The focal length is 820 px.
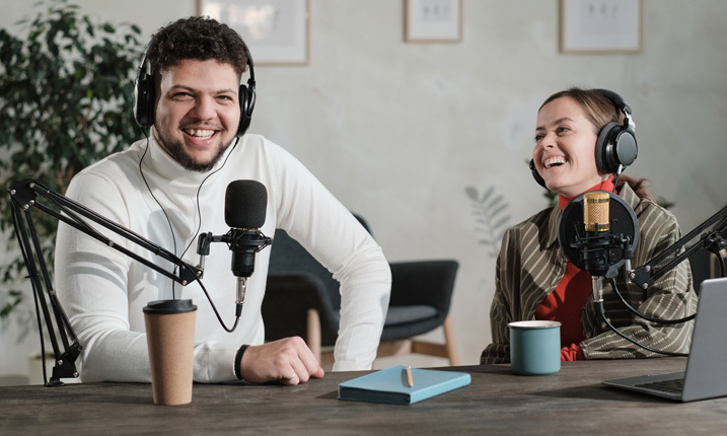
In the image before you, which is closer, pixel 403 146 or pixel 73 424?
pixel 73 424

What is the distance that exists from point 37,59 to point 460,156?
2134 millimetres

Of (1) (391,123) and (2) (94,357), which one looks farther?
(1) (391,123)

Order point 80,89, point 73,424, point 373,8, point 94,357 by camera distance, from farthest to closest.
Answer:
1. point 373,8
2. point 80,89
3. point 94,357
4. point 73,424

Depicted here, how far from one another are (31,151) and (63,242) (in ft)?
7.60

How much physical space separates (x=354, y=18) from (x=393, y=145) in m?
0.69

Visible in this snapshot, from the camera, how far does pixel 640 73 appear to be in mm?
4457

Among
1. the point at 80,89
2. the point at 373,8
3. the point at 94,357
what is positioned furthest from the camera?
the point at 373,8

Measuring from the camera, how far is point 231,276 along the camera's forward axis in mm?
1860

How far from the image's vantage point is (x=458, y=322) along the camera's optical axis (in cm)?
442

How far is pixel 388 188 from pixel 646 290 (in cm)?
268

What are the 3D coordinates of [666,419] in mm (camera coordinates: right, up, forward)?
(409, -272, 1114)

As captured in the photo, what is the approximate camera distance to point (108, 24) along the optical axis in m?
3.66

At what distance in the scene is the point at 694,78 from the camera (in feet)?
14.8

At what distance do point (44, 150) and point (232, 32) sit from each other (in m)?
2.27

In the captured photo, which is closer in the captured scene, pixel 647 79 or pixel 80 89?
pixel 80 89

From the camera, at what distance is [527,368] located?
1.39 metres

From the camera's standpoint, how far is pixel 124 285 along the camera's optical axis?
1631mm

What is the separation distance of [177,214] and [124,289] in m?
0.25

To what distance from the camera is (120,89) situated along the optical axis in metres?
3.58

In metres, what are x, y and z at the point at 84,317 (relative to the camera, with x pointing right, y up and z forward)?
(-0.53, -0.19, 1.55)

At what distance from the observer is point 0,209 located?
3805 millimetres

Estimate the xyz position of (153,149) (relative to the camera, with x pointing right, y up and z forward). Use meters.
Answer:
(-0.47, 0.15, 1.84)
